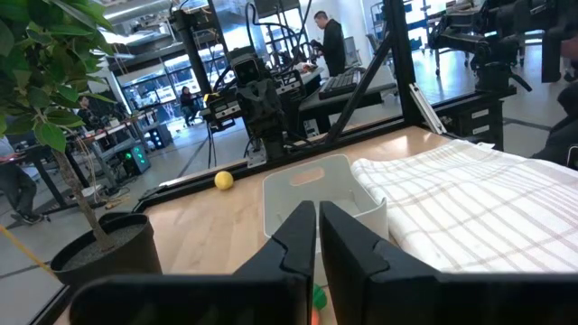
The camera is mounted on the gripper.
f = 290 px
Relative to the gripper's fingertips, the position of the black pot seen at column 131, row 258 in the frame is lower.
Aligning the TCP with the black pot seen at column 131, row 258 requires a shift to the left.
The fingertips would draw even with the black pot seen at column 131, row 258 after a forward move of 7.8 inches.
